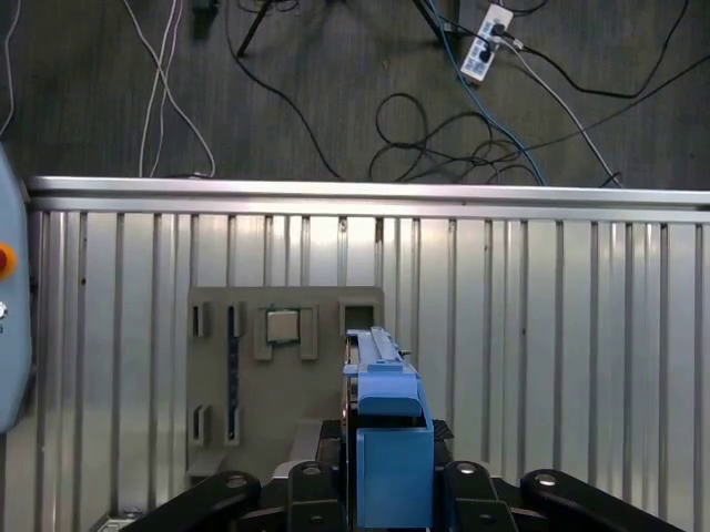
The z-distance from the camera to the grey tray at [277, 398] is 18.2 in.
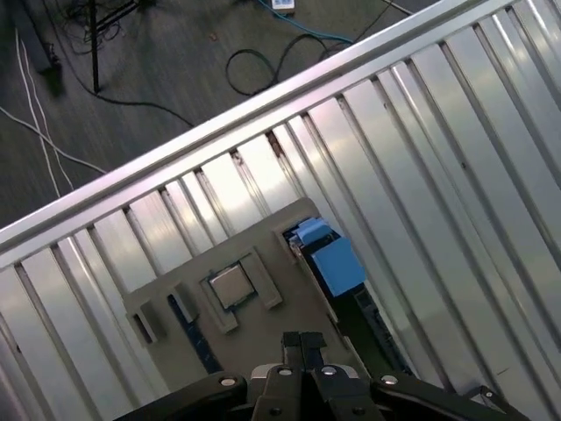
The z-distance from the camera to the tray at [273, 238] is 13.1 in.
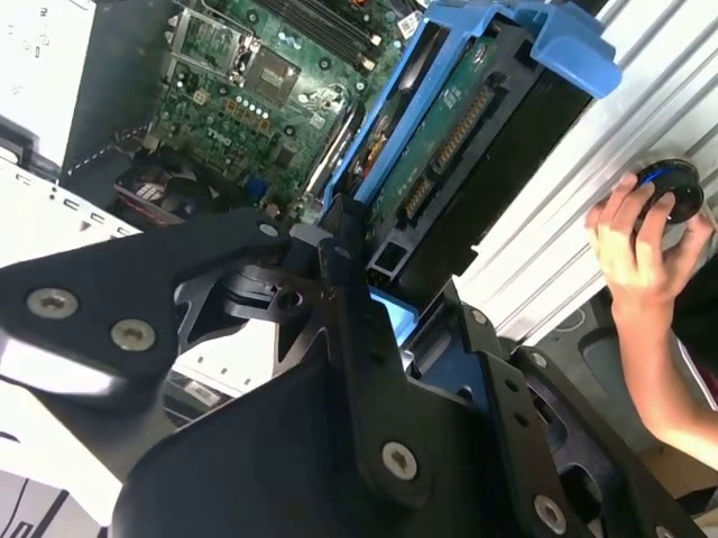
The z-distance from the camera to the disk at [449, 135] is 4.4 in.
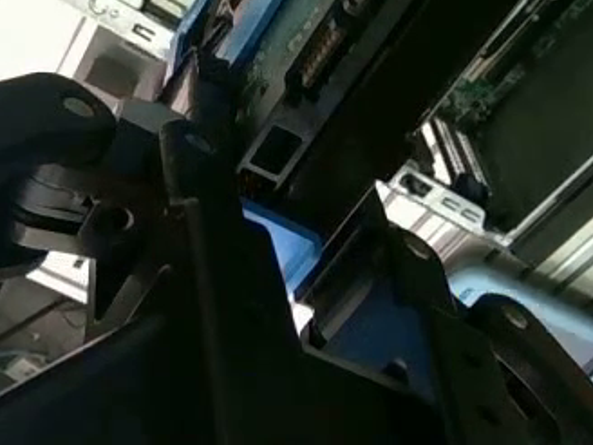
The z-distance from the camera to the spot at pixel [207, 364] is 2.9 in.
